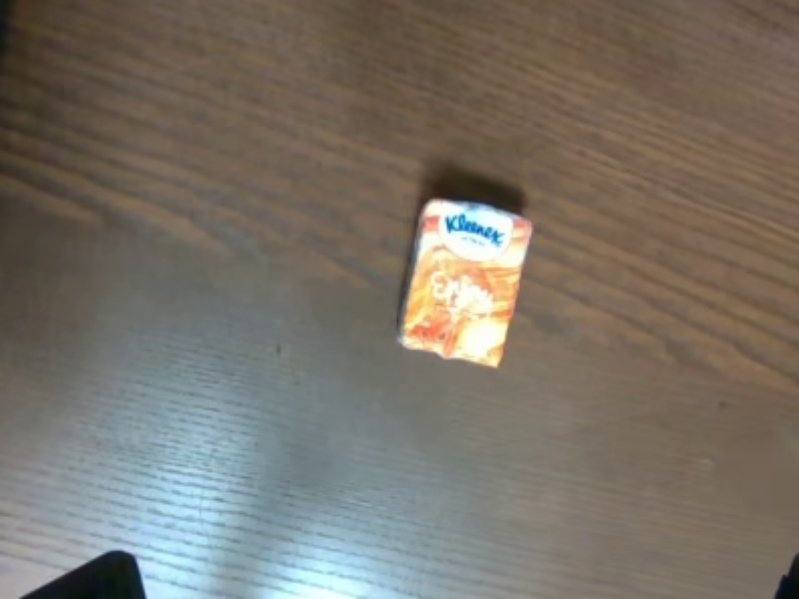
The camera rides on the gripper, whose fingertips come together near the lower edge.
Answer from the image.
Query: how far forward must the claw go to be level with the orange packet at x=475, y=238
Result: 234 mm
